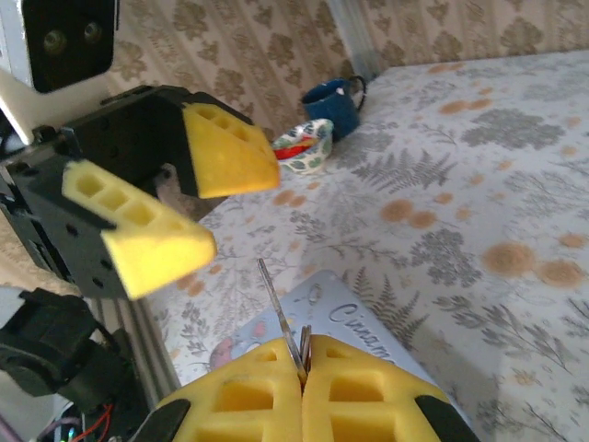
In this photo, of pixel column 178, row 199 and pixel column 341, row 369, the one closer to the camera is pixel column 341, row 369.
The image puts pixel column 36, row 251 at a depth of 0.166 m.
Measured point to point, pixel column 14, row 183 and pixel column 169, row 252 are 0.076 m apart.
